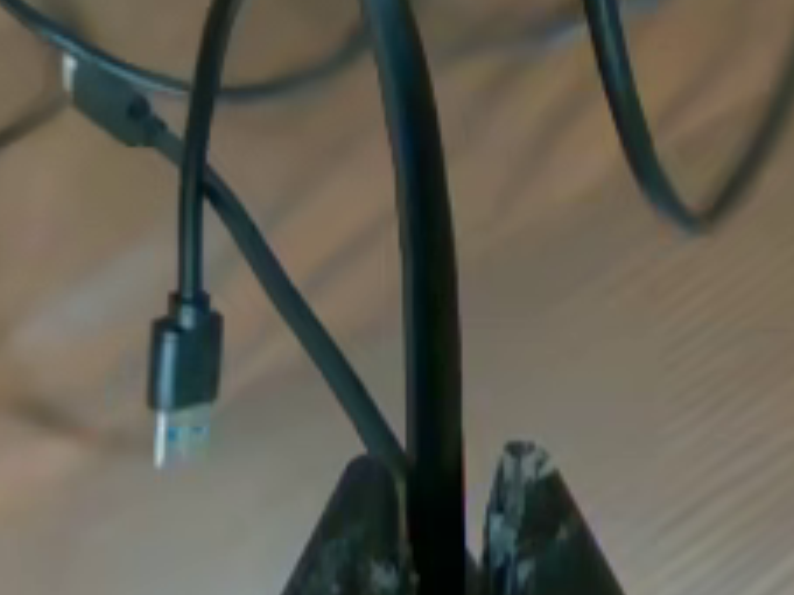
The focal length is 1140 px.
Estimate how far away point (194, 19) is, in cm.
36.0
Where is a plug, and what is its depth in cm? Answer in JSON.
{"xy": [190, 330], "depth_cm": 34.3}
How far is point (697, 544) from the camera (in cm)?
32.6
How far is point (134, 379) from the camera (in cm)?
34.3
